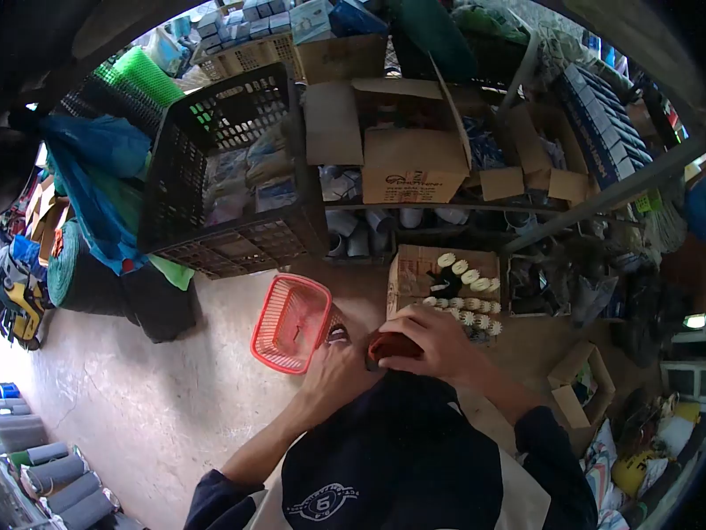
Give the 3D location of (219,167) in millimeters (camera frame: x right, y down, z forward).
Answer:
(-381, -288, 681)

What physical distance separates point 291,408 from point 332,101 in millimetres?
644

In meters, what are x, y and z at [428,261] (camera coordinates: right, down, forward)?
(0.324, -0.017, 1.130)

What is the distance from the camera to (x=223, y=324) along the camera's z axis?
144.1cm

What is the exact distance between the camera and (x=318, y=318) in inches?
57.03

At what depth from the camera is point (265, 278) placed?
1.459 metres

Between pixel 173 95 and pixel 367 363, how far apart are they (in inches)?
67.01

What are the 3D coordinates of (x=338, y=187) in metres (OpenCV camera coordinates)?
(-0.041, -0.222, 0.758)

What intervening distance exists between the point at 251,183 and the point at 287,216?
7.26 inches

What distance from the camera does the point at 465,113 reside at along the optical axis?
0.684 metres

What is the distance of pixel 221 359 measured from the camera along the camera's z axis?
1.414 meters

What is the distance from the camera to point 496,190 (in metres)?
0.597

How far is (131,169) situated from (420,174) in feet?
1.910

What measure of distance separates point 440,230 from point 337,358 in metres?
0.934

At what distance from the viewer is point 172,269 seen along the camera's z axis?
0.492 m

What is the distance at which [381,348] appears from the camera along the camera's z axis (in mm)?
325

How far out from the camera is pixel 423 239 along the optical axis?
3.756 ft

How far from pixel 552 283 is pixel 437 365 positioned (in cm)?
126.3
